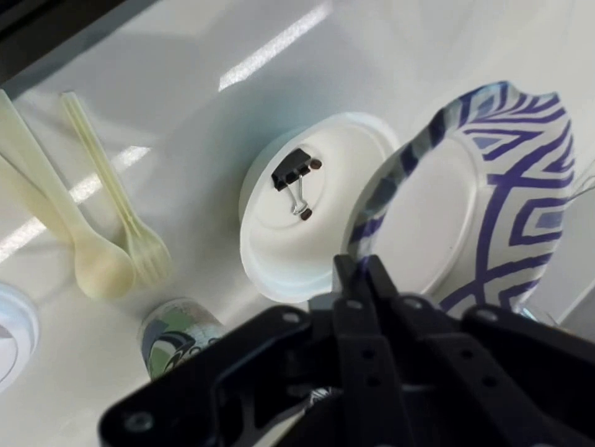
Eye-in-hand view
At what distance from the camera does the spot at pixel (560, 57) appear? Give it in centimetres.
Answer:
54.0cm
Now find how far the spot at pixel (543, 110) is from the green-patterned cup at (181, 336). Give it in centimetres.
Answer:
26.0cm
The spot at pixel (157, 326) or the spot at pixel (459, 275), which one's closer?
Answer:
the spot at pixel (459, 275)
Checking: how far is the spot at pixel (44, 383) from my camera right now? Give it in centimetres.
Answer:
32.6cm
